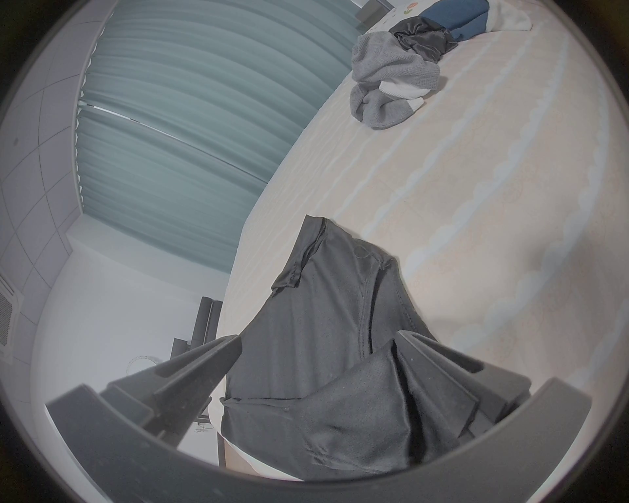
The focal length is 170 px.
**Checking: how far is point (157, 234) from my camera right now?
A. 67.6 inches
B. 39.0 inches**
A. 67.6 inches

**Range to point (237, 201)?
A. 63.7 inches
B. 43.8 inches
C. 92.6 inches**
A. 63.7 inches

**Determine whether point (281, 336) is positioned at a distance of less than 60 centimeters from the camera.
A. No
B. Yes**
B. Yes

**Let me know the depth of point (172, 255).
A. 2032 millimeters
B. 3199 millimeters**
A. 2032 millimeters

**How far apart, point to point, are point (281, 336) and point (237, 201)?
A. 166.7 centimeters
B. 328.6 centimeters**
A. 166.7 centimeters

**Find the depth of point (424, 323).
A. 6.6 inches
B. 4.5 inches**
B. 4.5 inches

